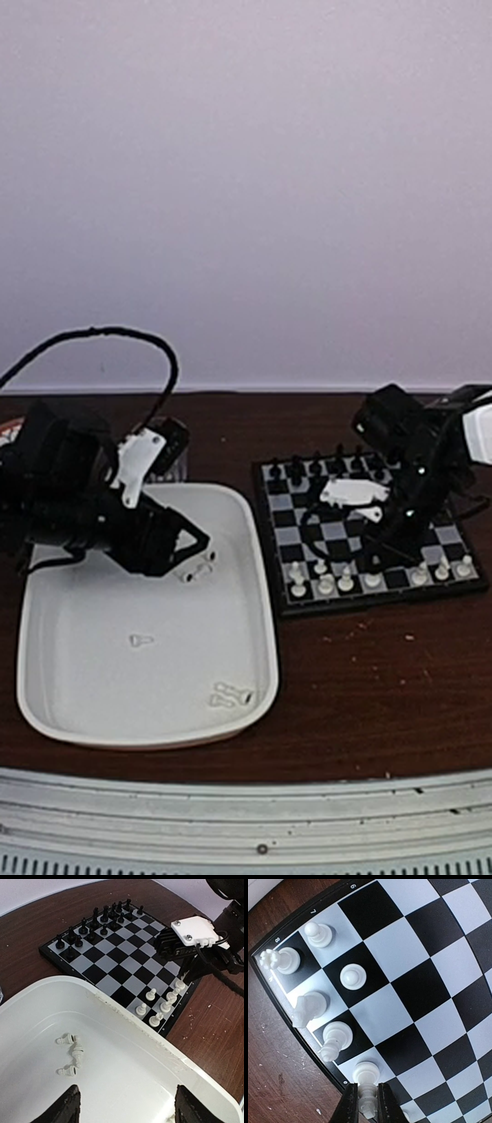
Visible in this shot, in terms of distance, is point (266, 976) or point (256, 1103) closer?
point (266, 976)

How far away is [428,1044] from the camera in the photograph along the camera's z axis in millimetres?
117

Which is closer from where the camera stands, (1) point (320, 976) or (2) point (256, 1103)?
(1) point (320, 976)

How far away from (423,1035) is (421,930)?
0.233 ft

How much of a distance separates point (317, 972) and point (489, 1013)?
0.131m

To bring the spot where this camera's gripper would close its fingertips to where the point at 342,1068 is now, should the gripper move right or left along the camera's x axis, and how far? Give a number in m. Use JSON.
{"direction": "left", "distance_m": 0.019}

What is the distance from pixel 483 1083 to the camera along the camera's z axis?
0.415 feet

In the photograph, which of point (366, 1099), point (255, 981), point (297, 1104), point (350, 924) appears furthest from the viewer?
point (297, 1104)

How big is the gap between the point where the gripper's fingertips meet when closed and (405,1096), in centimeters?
5.2

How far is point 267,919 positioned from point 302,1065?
5.08 inches

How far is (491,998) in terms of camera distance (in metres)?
0.111

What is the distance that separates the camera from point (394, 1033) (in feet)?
0.377

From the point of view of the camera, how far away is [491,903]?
9.7cm

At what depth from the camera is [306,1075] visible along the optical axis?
0.141 metres

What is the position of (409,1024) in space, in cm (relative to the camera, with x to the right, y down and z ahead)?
(2.7, 1.6, 11.4)

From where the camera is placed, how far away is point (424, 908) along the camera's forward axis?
3.92 inches

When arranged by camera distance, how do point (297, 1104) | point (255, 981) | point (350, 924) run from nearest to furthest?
point (350, 924)
point (255, 981)
point (297, 1104)

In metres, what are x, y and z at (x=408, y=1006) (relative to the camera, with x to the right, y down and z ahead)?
(0.026, 0.004, 0.112)

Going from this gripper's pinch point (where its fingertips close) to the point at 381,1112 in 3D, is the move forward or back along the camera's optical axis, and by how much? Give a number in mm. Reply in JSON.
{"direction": "back", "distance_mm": 24}

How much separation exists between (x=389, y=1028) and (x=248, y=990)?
122 mm

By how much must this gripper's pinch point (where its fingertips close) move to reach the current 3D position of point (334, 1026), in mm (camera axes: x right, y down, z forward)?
(-22, -37, 15)

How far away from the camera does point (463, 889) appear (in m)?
0.096

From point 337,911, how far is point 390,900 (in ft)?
0.114

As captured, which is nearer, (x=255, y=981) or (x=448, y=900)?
(x=448, y=900)

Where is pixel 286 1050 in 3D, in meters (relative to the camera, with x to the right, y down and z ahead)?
(-0.073, 0.043, 0.136)

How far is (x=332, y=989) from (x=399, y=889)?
0.265 feet

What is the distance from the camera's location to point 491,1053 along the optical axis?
12.0 centimetres
